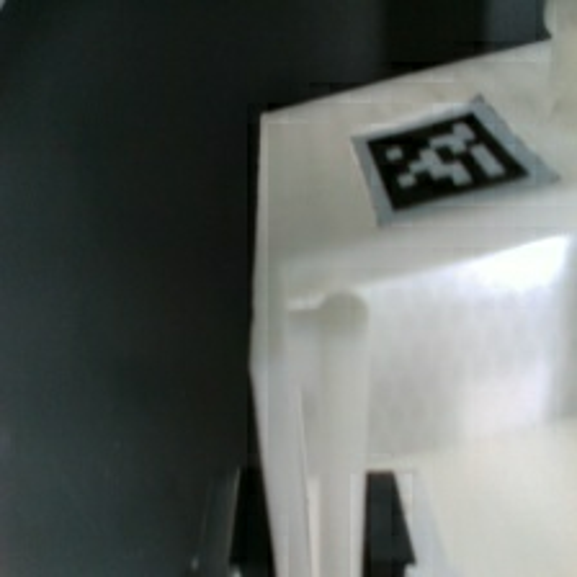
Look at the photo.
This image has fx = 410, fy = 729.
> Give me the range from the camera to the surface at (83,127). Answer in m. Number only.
0.091
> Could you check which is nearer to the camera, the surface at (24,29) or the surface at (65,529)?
surface at (24,29)
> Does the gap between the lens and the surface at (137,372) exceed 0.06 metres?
yep
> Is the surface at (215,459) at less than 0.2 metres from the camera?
yep
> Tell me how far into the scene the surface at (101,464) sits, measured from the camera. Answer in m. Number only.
0.115
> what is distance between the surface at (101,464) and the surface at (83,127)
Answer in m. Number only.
0.054
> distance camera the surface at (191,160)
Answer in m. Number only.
0.095
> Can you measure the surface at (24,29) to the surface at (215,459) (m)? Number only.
0.075
